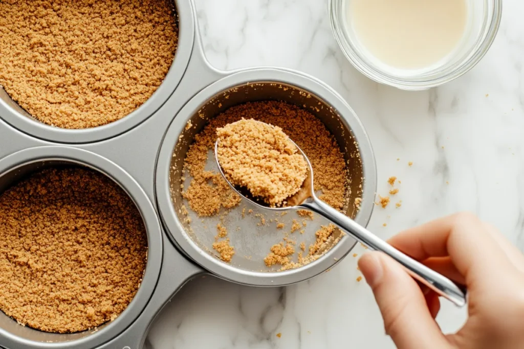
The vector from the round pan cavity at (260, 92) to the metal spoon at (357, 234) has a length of 3.7 in.
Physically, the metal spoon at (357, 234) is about 5.1 in in length.
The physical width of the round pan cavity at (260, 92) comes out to 4.3 in.
